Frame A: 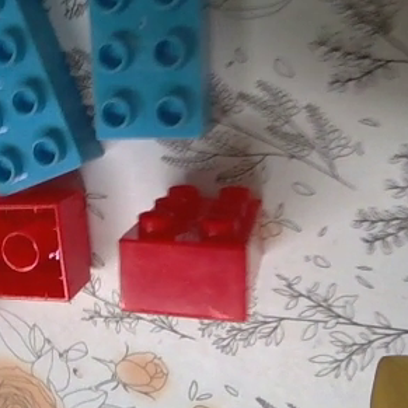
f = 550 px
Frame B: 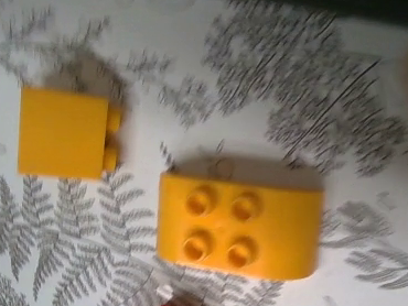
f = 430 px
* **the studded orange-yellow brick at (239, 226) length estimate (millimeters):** 59
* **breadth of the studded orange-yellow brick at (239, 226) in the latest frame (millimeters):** 31
